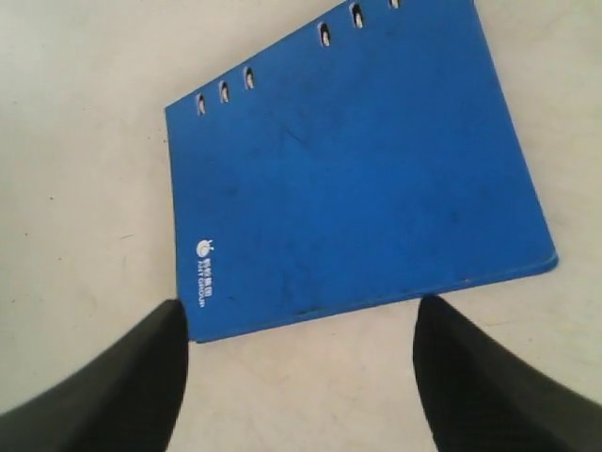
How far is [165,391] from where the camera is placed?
101 millimetres

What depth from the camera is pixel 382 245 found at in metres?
0.199

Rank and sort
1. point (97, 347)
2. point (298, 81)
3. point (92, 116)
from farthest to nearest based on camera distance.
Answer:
1. point (92, 116)
2. point (97, 347)
3. point (298, 81)

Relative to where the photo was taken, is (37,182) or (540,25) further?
(37,182)

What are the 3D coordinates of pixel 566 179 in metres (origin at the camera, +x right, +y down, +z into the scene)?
(0.102, -0.011, 0.179)

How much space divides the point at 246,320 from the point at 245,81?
134mm

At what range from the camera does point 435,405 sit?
9.9cm

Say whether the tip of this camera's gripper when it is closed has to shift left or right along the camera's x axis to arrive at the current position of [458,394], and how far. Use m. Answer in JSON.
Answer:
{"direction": "right", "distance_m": 0.030}

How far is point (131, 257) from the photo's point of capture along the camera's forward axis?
31.8 centimetres

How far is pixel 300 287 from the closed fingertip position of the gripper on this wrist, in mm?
98

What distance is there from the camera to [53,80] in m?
0.455

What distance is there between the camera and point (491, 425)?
7.3cm

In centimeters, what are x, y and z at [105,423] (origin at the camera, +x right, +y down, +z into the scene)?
(-3.0, 3.4, 7.3)

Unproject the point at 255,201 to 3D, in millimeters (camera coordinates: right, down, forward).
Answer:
(-23, -3, 245)

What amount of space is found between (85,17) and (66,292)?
0.268 meters

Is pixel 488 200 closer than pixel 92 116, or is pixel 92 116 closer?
pixel 488 200

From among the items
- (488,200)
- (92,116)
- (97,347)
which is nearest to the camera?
(488,200)

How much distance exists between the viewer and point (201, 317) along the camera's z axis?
0.814 feet

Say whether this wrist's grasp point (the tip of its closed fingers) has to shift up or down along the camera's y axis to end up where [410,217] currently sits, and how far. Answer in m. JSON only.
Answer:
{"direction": "up", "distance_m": 0.027}

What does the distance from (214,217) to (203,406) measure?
0.101 meters

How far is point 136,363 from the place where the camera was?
86 millimetres

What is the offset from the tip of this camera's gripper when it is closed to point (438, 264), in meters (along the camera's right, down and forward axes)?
(0.056, -0.009, 0.064)

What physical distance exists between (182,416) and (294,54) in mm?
209

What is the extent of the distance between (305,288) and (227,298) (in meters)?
0.048

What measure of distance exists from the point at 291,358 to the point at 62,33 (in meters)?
0.419

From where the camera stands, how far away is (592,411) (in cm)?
6.8

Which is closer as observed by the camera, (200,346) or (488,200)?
(488,200)
